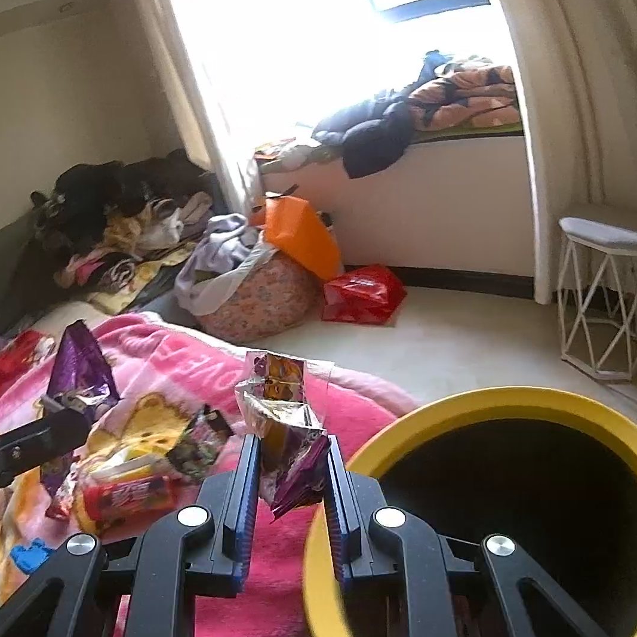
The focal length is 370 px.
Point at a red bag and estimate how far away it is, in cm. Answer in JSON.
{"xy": [368, 294], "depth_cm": 146.3}
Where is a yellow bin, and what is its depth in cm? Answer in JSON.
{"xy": [543, 467], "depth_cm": 25.0}
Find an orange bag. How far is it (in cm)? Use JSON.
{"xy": [294, 227], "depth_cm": 147.7}
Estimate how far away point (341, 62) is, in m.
1.407
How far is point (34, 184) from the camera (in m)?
1.784
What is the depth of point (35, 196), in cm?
172.2
